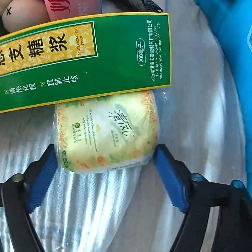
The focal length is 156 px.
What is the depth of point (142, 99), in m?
0.106
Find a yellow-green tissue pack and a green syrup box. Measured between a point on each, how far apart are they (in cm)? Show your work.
Yellow-green tissue pack: at (108, 131), depth ≈ 9.8 cm
Green syrup box: at (70, 63), depth ≈ 9.4 cm
Offset across the image ≈ 4.9 cm
Depth offset = 9.8 - 9.4 = 0.4 cm
Distance = √(offset across the image² + depth offset²) = √(4.9² + 0.4²) = 4.9 cm
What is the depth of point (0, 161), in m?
0.111
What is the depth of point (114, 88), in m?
0.105
